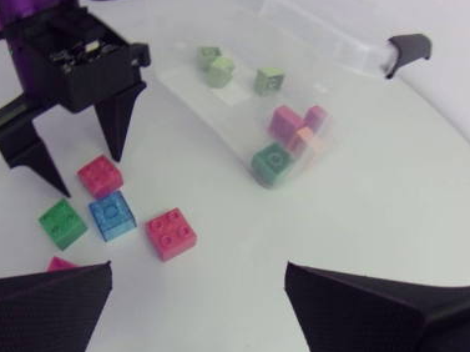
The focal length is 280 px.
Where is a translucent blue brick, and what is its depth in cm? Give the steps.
Location: (111, 212)
Edge pixels: (103, 197), (121, 234)
Size in pixels = sqrt((121 - 103)**2 + (234 - 197)**2) = 41 px
Actual size ~ 3.6 cm
Distance = focal length * actual size / size in pixels = 280 * 3.6 / 41 = 24.6 cm
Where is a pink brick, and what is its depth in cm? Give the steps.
Location: (170, 232)
Edge pixels: (161, 216), (181, 252)
Size in pixels = sqrt((181 - 161)**2 + (252 - 216)**2) = 41 px
Actual size ~ 3.4 cm
Distance = focal length * actual size / size in pixels = 280 * 3.4 / 41 = 23.2 cm
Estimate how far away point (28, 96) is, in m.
0.162
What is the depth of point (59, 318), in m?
0.065
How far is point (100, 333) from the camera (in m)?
0.196
